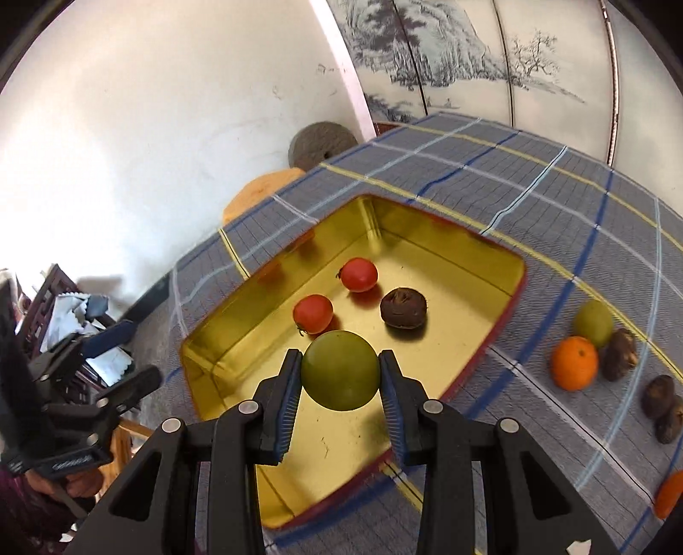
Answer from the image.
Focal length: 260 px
Would a depth camera at this viewpoint give the dark brown fruit located at (404, 305) a lesser depth reading than the yellow-green fruit located at (340, 365)?
Options: yes | no
no

Assuming they are the same real size, which would fill more of this camera's frame, the dark brown fruit located at (404, 305) or the yellow-green fruit located at (340, 365)?
Options: the yellow-green fruit | the dark brown fruit
the yellow-green fruit

